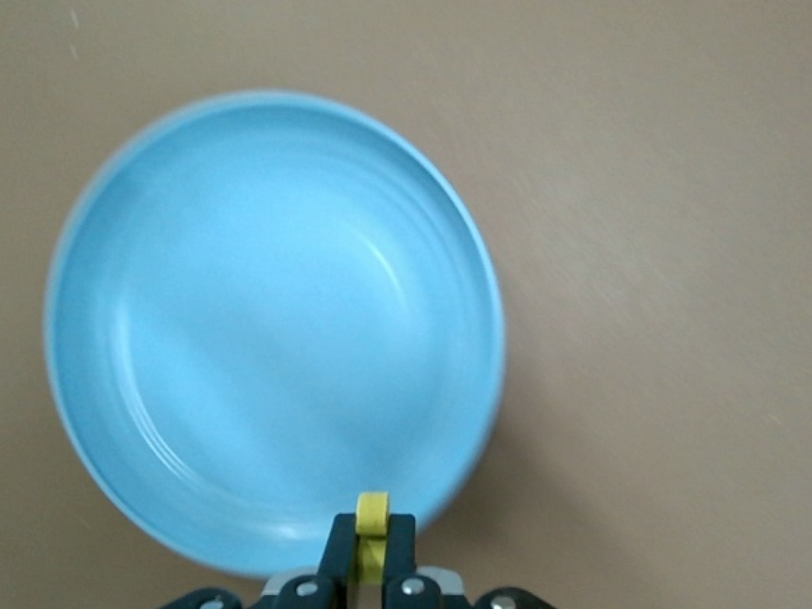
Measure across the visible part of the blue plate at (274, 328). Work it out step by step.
Real size ≈ 19.4 cm
Edge pixels: (58, 405), (487, 252)
Apparent size = √((487 - 58)² + (405 - 252)²) = 455 px
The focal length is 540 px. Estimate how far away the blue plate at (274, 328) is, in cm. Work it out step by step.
Distance = focal length × real size / apparent size = 540 × 19.4 / 455 = 23.0 cm
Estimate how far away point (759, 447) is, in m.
0.216
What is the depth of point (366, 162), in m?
0.221
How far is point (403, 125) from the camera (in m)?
0.231
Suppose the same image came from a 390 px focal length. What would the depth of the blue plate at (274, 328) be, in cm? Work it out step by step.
Distance = focal length × real size / apparent size = 390 × 19.4 / 455 = 16.6 cm
